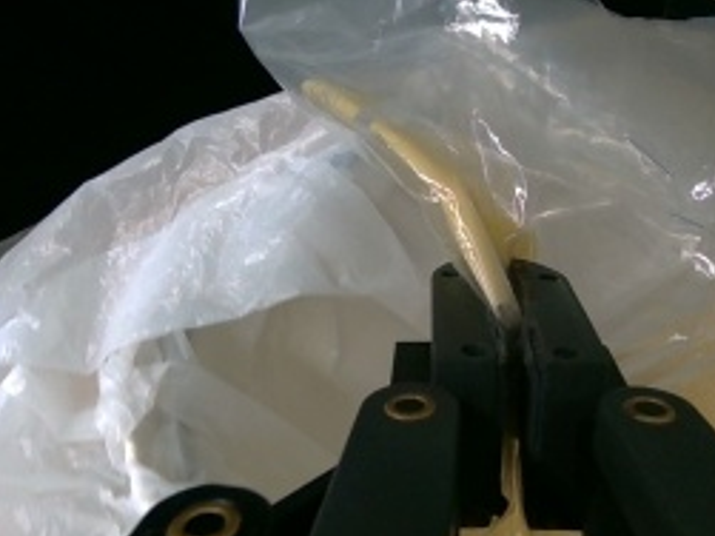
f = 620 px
What is the true 3D distance from point 24,206 to point 656,449? Write numbers in words.
=> one hundred thirty centimetres
Where along the depth axis is point 522,275, counting from the camera? Write numbers in words.
=> eleven centimetres
Which is farther away in this picture, point 656,449 or point 24,206?
=> point 24,206
Measured from the camera, is point 616,483 farther than point 554,309?
=> nope
Distance from point 554,309 to point 49,469? Write numbers in words.
=> eleven centimetres
